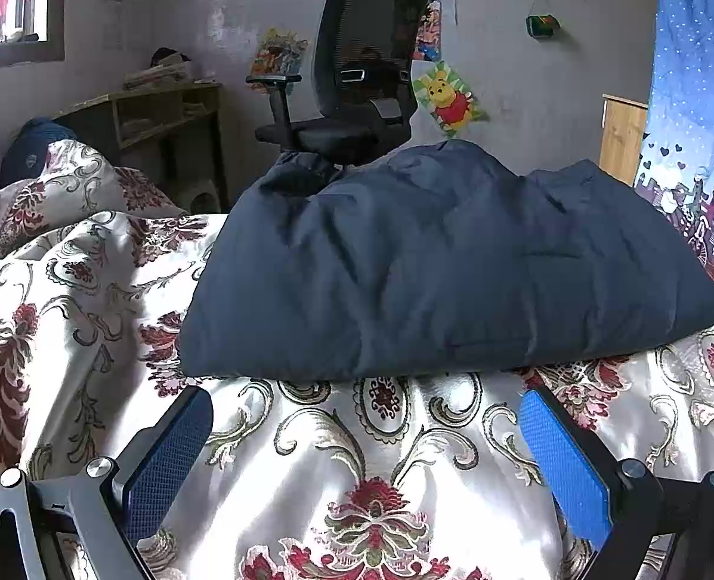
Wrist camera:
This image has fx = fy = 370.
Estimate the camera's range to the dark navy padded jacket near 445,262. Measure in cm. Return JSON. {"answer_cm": 25.0}
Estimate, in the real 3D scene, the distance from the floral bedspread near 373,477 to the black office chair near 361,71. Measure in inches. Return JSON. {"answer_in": 42.6}
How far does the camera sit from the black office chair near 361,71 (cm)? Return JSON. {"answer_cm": 96.9}
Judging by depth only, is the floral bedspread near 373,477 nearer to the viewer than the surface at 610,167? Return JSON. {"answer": true}
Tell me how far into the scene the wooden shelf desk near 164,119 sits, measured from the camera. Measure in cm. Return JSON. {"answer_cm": 107.0}
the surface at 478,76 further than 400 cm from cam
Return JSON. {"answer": false}
